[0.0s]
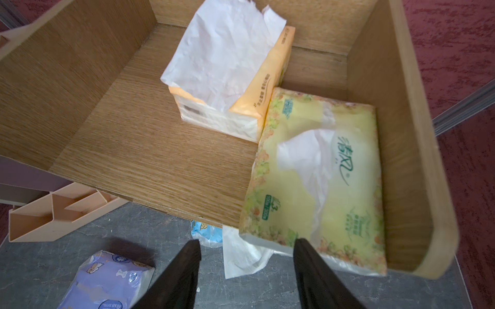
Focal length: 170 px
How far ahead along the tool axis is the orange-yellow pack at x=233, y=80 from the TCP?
approximately 100 millimetres
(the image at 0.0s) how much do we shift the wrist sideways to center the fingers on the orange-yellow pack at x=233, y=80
11 millimetres left
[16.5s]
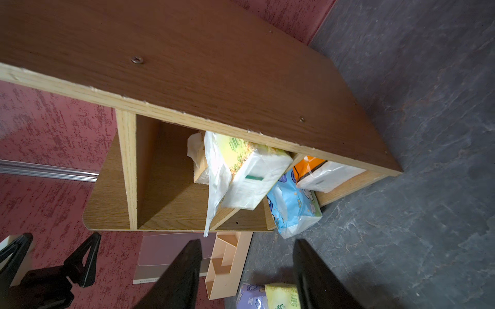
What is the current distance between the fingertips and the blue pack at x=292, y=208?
approximately 249 millimetres
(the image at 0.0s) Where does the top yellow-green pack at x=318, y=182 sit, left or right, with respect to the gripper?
right
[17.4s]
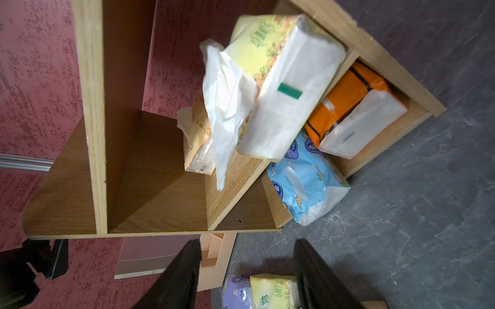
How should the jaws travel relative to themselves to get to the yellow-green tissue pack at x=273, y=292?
50 millimetres right, 255 millimetres down, 106 millimetres forward
